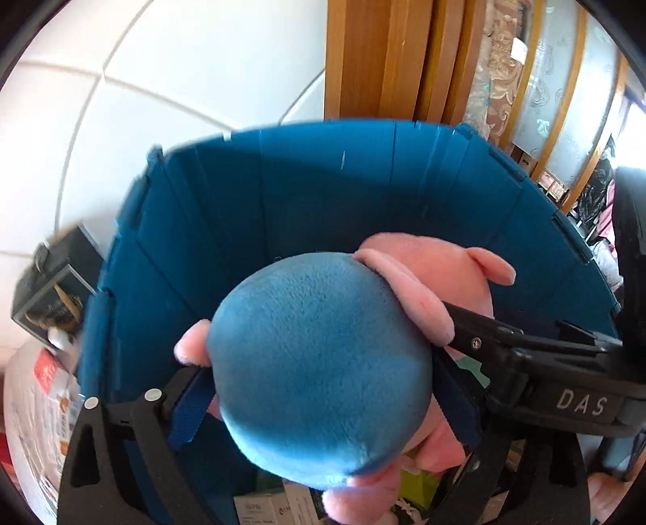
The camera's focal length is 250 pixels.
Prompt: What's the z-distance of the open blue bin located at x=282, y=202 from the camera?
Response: 30.0 centimeters.

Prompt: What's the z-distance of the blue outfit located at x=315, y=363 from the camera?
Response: 7.3 centimeters.

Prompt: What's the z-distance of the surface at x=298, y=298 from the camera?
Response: 8.2 centimeters.

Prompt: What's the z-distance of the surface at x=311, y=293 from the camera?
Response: 8.3 centimeters.

